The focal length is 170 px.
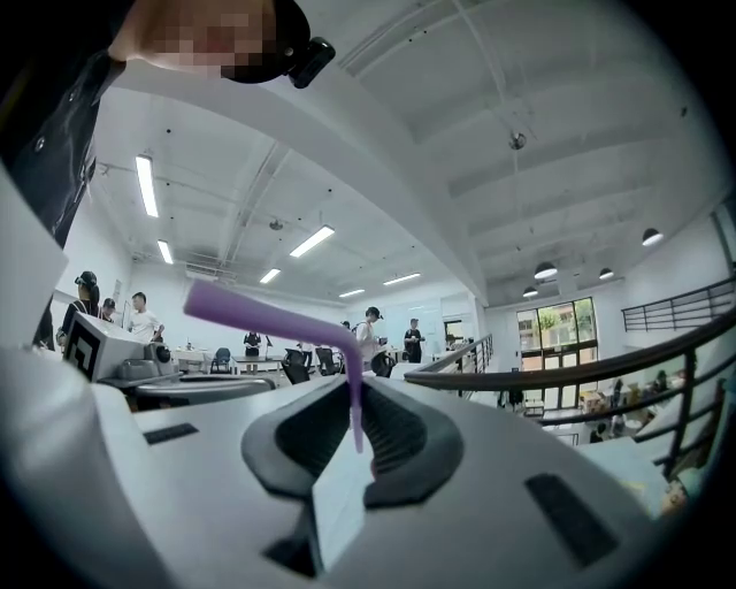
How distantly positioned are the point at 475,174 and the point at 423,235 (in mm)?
2101

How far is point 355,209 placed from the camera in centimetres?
330.6

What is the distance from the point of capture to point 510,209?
2.977 metres

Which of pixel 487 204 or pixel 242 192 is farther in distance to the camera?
pixel 487 204

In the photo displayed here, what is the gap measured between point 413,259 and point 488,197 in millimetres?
2955

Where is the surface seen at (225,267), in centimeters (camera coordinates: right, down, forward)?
(-423.6, -80.4, 453.5)

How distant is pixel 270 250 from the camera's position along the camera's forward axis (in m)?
4.528

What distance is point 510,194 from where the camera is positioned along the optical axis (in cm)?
259.8

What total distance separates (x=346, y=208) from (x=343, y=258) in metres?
2.155

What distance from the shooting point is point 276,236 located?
155.37 inches

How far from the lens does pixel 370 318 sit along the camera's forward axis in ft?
9.545

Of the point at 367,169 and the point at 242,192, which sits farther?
the point at 242,192

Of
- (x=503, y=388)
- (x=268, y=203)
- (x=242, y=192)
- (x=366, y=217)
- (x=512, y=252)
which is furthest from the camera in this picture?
(x=512, y=252)

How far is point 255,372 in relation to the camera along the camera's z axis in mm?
4418

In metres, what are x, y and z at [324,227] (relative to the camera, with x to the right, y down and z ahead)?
(-0.577, -1.014, 2.525)

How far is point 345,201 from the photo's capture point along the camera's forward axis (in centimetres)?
307.8

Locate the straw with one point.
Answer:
[270,318]

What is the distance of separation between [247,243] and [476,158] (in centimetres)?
533.9
